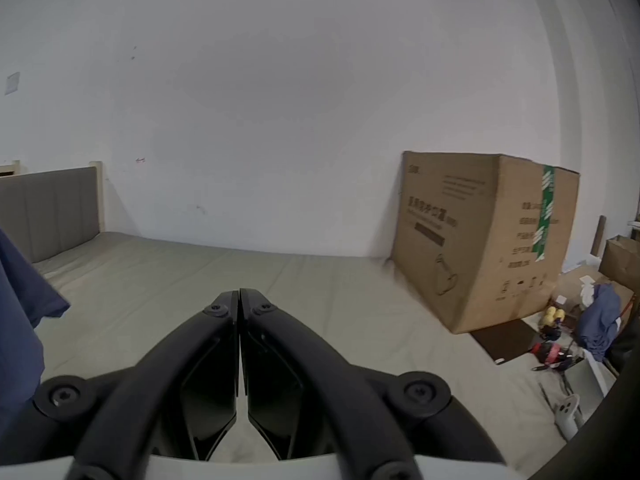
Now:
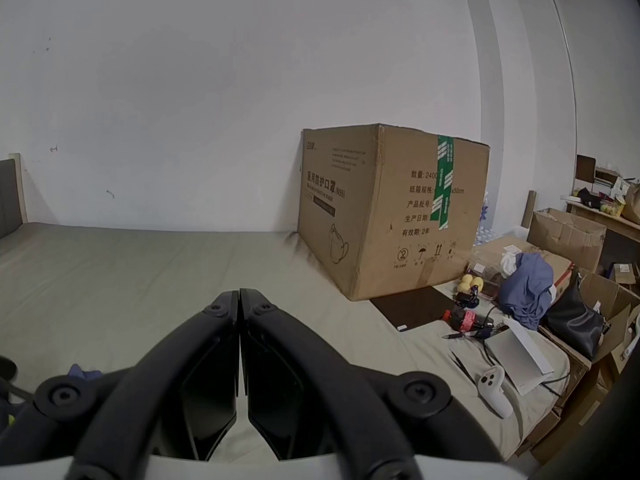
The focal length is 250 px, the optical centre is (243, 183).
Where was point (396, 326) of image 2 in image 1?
[494, 359]
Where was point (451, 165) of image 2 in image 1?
[552, 195]
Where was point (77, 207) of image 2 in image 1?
[162, 220]
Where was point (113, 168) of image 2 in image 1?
[205, 183]
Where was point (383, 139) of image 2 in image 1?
[503, 170]
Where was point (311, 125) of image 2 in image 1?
[412, 148]
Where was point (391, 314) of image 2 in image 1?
[489, 347]
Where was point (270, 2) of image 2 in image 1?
[365, 16]
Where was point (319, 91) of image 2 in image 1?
[418, 111]
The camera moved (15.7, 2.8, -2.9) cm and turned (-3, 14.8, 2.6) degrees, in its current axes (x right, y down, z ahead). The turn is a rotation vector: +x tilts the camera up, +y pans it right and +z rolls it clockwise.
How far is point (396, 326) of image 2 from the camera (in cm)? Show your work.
Same point in image 1: (494, 359)
Lens distortion: too large to triangulate
Depth ≈ 49.6 cm
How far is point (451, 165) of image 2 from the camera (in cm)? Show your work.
Same point in image 1: (552, 195)
Lens distortion: too large to triangulate
Depth ≈ 58.2 cm
